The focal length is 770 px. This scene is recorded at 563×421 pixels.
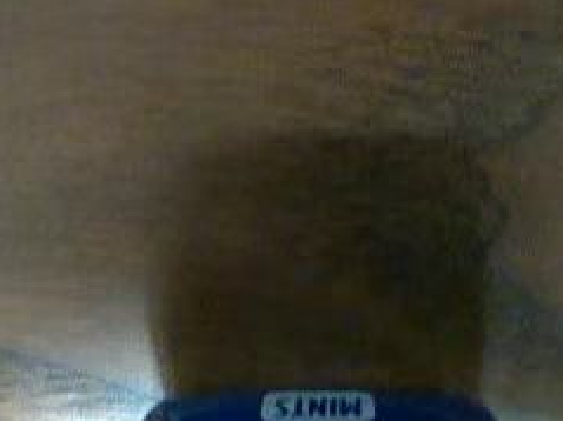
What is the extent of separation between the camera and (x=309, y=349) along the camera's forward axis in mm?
91

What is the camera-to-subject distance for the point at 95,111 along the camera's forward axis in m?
0.084

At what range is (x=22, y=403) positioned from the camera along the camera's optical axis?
3.79 inches

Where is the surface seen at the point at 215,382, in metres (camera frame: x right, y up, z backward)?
(-0.008, -0.021, -0.093)

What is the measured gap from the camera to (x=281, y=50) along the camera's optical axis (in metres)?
0.080

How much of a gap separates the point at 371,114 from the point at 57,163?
0.035 meters

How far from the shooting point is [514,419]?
0.092m

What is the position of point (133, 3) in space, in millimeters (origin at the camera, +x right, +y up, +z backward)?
(-15, 21, -80)

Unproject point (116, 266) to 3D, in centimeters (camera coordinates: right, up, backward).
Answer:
(-1.9, -0.7, -8.9)

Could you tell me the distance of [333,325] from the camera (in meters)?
0.090

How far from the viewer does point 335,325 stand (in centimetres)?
9.0

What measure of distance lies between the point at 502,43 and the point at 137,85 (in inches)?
1.52

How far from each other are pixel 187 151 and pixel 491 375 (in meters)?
0.044

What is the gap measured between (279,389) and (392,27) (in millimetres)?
45

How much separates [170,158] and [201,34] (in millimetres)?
14

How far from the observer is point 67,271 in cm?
9.0

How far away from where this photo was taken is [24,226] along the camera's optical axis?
0.291 feet

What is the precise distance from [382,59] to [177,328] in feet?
0.129
